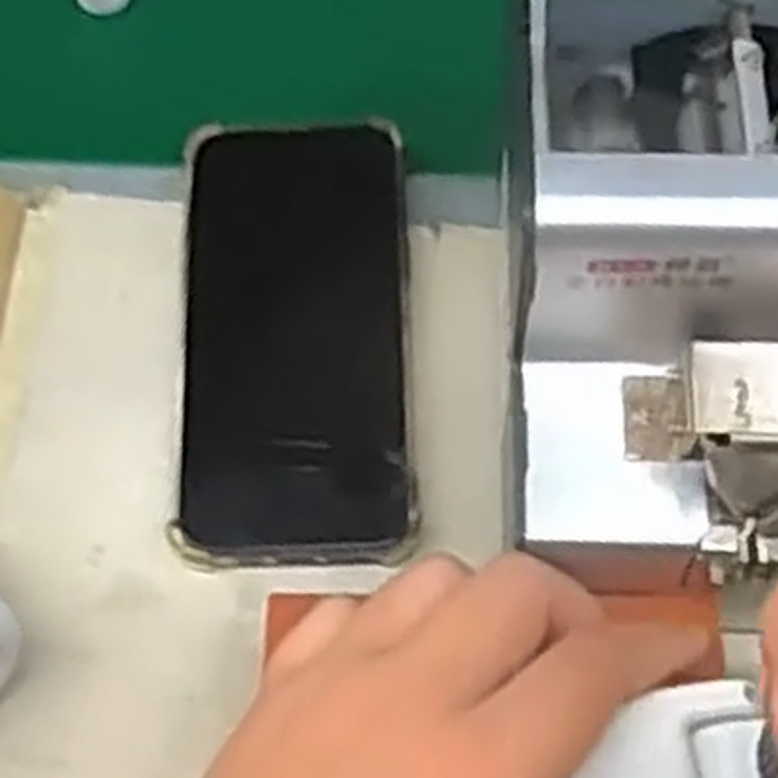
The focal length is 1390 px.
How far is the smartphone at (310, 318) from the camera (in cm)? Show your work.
Edge pixels: (279, 127), (296, 566)
Actual size across the line of sight ≈ 14.9 cm
Size in pixels = √((296 − 279)² + (566 − 127)²) = 439 px
Distance = focal length × actual size / size in pixels = 1390 × 14.9 / 439 = 47.2 cm
